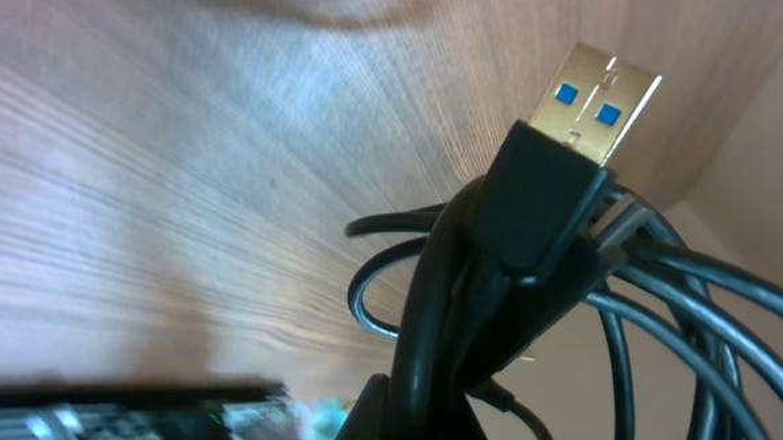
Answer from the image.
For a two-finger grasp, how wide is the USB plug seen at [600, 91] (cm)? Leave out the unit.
1.9
